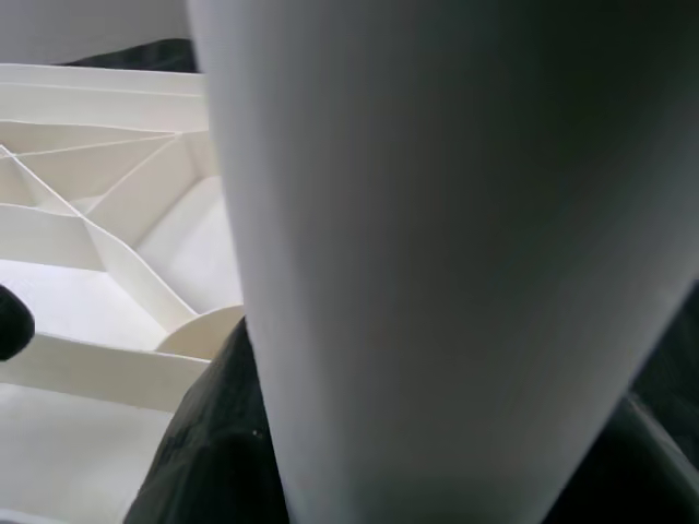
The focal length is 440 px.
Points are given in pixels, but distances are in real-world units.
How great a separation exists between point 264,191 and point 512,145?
0.082 feet

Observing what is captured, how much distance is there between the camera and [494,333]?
0.050m

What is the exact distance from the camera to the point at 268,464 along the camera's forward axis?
0.199 ft

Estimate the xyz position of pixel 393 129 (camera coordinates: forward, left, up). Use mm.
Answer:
(41, -4, 12)

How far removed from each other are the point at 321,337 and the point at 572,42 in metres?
0.038

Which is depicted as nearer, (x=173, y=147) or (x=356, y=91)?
(x=356, y=91)

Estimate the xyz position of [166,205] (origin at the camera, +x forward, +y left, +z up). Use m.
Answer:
(0.294, 0.121, 0.034)

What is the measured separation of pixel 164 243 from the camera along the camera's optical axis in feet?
0.886

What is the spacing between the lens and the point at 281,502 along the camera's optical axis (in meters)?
0.063

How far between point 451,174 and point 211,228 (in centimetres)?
25.9

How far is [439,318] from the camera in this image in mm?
49

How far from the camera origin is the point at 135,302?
0.244m

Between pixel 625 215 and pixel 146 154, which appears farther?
pixel 146 154

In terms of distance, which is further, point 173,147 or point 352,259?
point 173,147

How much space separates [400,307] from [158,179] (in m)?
0.276

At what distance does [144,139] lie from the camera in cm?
29.5

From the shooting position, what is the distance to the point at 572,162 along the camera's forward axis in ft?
0.136

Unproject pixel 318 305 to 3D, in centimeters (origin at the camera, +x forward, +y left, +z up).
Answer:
(5.1, 0.3, -0.6)

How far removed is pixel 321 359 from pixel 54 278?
0.264 m

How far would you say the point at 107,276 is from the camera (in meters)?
0.259

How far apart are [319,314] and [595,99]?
35 mm
